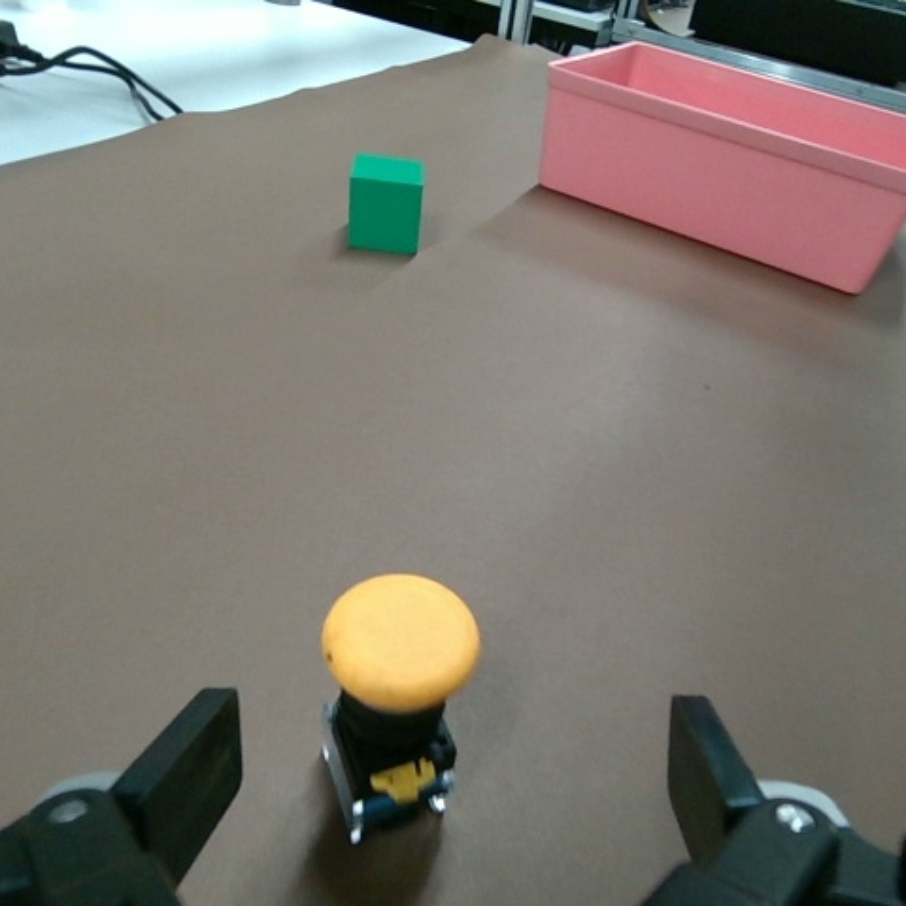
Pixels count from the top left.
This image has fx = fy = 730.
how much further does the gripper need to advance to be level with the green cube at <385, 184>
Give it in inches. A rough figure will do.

Around 13 in forward.

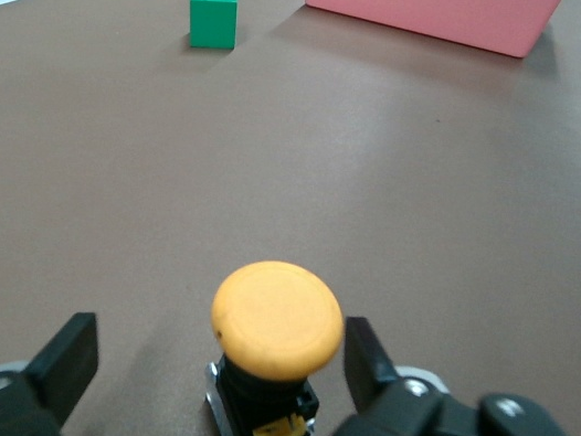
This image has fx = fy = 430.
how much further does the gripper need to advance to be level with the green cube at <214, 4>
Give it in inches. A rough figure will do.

Around 11 in forward.

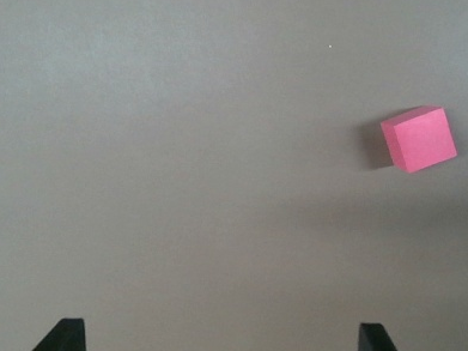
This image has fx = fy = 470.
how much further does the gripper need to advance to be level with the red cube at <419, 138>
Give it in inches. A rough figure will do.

Around 15 in forward.

